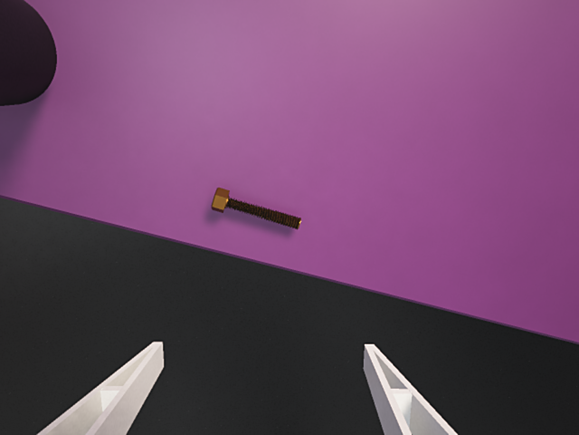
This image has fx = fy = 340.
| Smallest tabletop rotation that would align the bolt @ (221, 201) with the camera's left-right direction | 18 deg |
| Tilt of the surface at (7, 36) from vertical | 4 deg |
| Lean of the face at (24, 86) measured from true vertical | 5 deg |
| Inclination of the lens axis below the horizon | 74 deg |
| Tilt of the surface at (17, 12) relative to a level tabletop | 85 deg |
